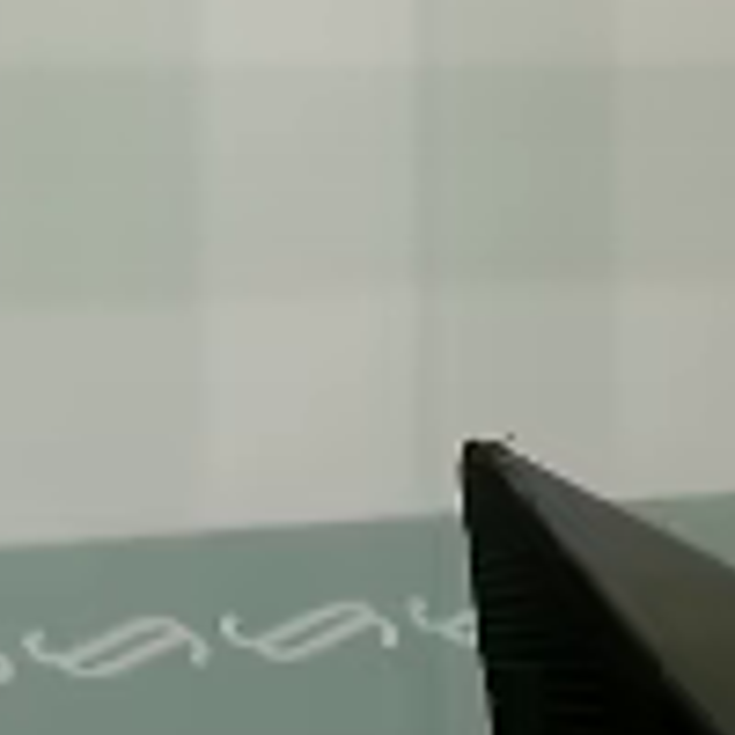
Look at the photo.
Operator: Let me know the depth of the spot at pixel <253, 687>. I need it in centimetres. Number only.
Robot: 31.3
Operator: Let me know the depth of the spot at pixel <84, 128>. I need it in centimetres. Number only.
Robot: 29.0
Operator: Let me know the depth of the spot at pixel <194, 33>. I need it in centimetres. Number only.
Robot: 29.4
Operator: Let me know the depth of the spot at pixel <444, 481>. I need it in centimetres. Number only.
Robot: 32.2
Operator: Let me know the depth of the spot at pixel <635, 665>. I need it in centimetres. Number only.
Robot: 9.3
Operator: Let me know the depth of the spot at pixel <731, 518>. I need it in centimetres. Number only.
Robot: 34.4
